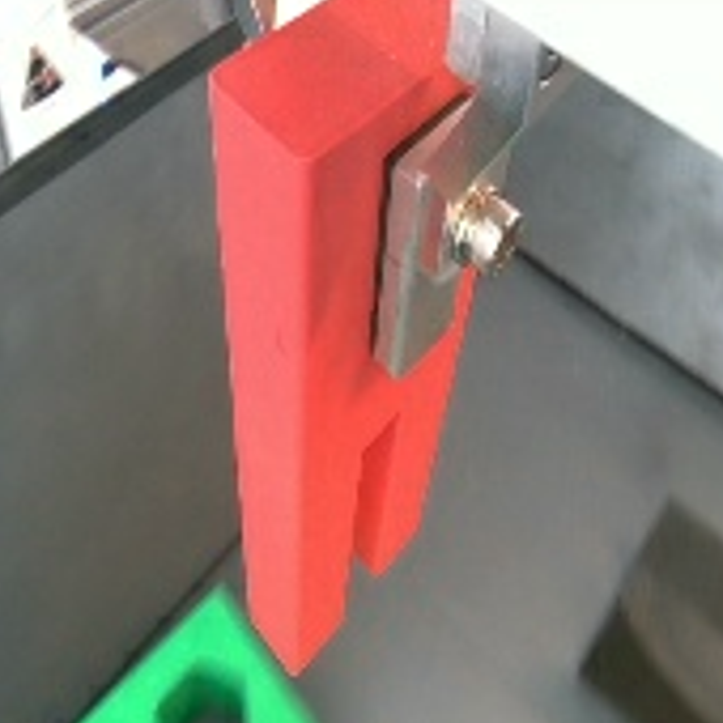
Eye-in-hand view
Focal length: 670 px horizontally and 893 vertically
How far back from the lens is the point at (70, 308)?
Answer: It's roughly 38.6 centimetres from the lens.
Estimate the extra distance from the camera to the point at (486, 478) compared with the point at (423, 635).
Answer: Roughly 6.6 centimetres farther from the camera.
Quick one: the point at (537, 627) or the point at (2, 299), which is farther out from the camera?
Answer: The point at (537, 627) is further away.
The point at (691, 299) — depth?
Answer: 54.8 centimetres from the camera.
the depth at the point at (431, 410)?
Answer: It's 20.4 centimetres away.
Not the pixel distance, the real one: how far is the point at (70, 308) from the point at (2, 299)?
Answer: approx 3.7 centimetres
